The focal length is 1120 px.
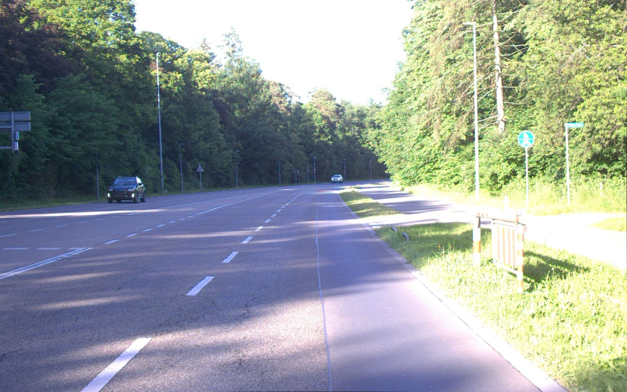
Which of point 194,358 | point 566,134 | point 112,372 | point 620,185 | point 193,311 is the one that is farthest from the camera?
point 566,134

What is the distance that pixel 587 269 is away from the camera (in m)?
17.5

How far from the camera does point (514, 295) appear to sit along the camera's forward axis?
1401 centimetres

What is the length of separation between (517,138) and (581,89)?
723 centimetres

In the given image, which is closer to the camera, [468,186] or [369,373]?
[369,373]

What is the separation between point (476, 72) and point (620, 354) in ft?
216

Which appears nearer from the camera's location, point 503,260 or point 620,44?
point 503,260

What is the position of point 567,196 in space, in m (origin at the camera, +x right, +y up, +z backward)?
(9.71, -0.17, -42.43)

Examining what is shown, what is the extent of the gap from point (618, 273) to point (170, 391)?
9.80 metres

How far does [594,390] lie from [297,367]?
2.49 metres

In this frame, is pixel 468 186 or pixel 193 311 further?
pixel 468 186

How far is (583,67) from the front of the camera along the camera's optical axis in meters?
41.9

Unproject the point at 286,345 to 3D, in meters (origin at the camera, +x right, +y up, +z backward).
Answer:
(-0.23, -1.42, -10.43)

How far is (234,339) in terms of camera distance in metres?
10.9

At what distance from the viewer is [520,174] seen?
50805mm

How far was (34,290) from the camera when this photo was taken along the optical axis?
612 inches

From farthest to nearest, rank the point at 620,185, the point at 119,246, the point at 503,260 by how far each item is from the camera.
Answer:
the point at 620,185 → the point at 119,246 → the point at 503,260

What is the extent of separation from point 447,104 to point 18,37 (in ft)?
93.4

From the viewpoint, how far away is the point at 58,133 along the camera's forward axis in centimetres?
7642

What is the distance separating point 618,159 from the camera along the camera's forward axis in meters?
45.3

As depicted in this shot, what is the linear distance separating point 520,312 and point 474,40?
5502cm

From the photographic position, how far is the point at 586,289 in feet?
47.7

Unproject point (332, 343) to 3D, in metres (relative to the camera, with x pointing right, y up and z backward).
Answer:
(0.20, -1.42, -10.62)
